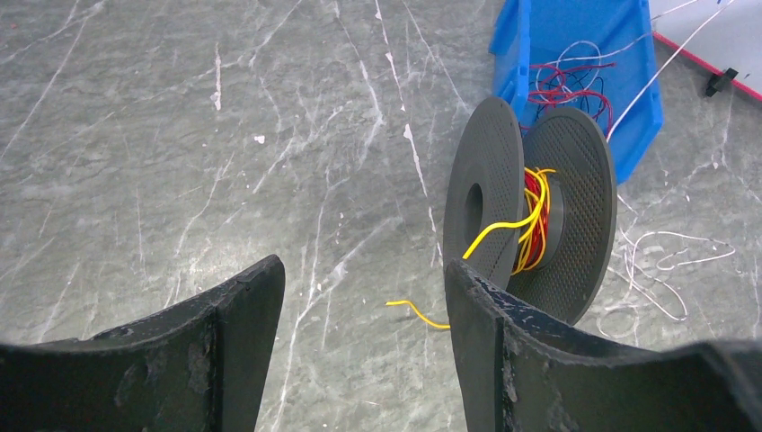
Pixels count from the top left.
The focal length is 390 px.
Where's the grey perforated spool at (485,195) relative to the claw, left or right? The side of the gripper that the grey perforated spool at (485,195) is on is the right.
Given the gripper's current pointing direction, how far ahead of the fingertips is the grey perforated spool at (485,195)? In the pointing direction, the distance still to close between the jaws and the grey perforated spool at (485,195) is 123 millimeters.
